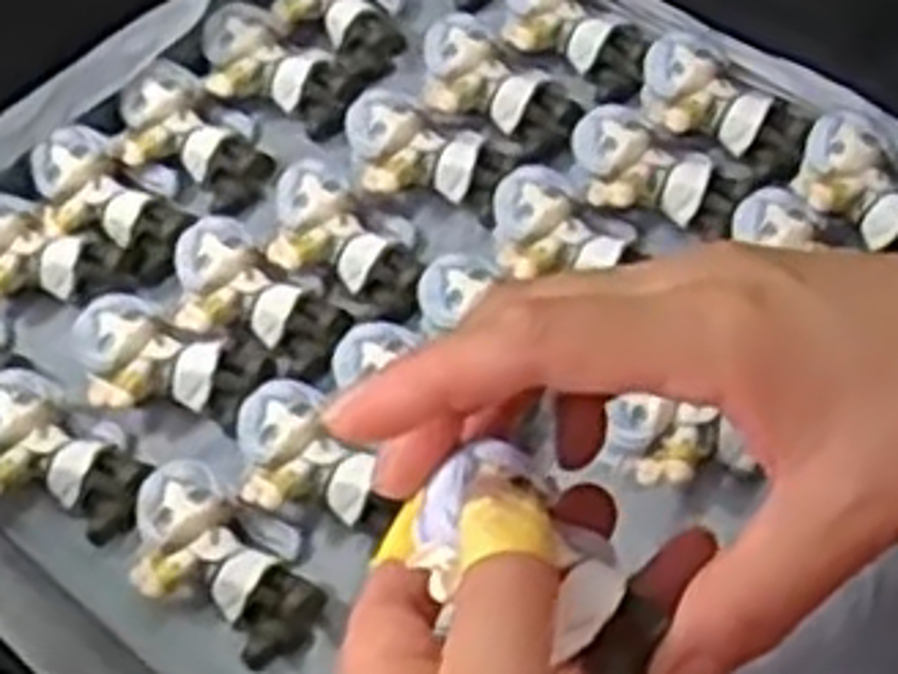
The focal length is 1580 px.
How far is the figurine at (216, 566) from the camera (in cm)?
44.2
